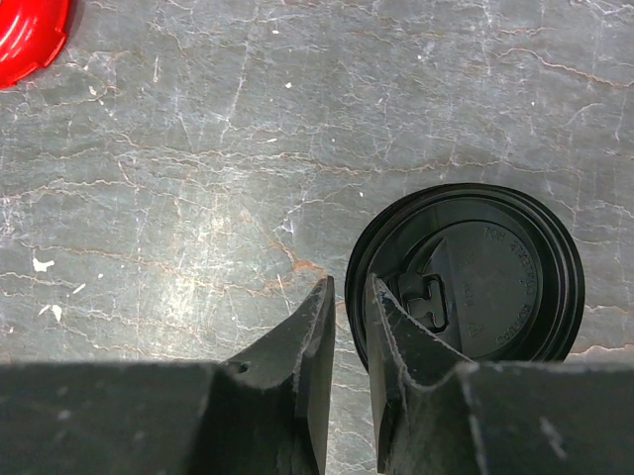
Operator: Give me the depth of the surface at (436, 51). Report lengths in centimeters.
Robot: 19.9 centimeters
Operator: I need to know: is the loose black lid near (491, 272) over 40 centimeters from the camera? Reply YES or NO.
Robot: NO
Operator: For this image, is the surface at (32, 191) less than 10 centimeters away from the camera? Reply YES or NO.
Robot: NO
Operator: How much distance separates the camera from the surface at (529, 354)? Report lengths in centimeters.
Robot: 17.4 centimeters
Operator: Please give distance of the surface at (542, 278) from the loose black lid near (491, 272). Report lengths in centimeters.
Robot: 2.2 centimeters
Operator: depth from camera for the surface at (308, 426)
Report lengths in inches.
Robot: 2.7 inches
